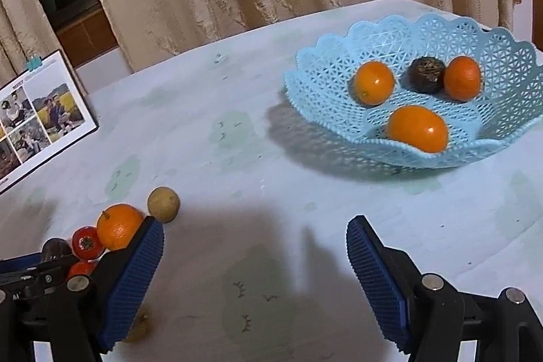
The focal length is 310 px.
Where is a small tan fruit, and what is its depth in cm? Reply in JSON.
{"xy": [161, 203], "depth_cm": 22.1}
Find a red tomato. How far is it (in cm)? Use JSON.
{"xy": [86, 246], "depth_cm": 20.3}
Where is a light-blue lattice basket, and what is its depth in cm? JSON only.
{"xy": [513, 99], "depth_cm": 17.6}
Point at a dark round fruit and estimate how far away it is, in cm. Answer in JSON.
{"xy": [424, 72], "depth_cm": 24.0}
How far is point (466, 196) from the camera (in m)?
0.157
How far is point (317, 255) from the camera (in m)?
0.165
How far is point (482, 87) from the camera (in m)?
0.215
